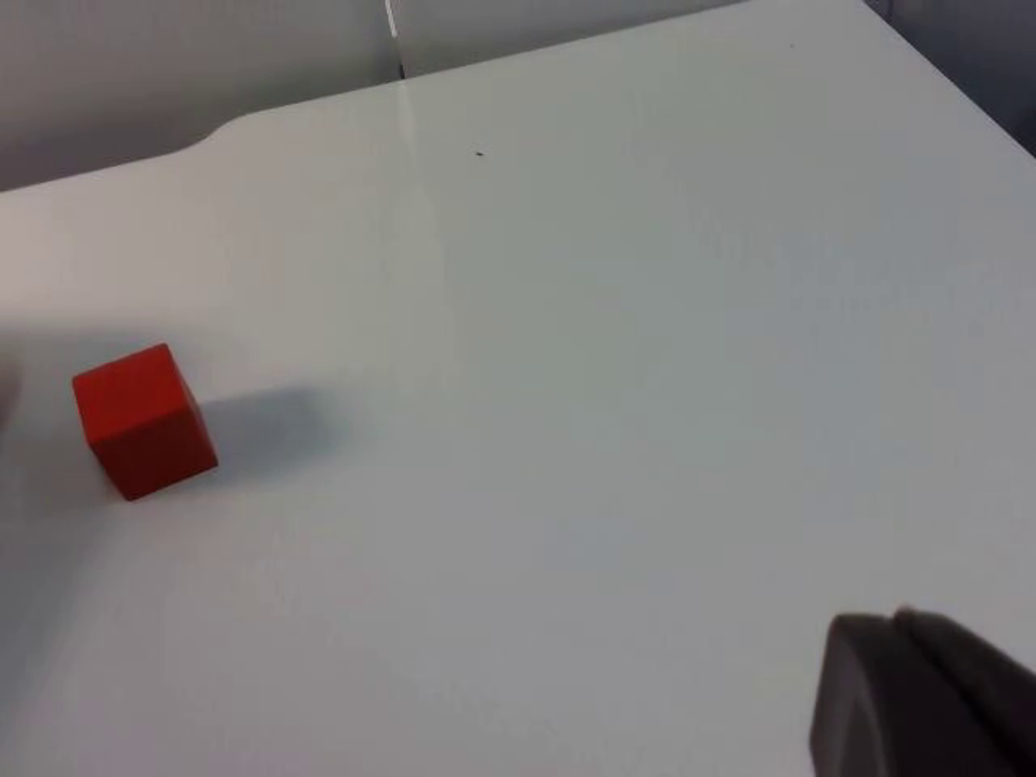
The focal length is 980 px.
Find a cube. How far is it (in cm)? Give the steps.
Position in the image: (143, 418)
Opposite edges: (115, 361), (167, 486)
Span in the image = √((167 - 115)² + (486 - 361)²) = 135 px
True span ≈ 6.9 cm
Depth = focal length · true span / span in the image = 980 · 6.9 / 135 = 50.1 cm
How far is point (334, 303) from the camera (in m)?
0.596
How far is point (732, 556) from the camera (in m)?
0.459
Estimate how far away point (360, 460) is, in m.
0.515
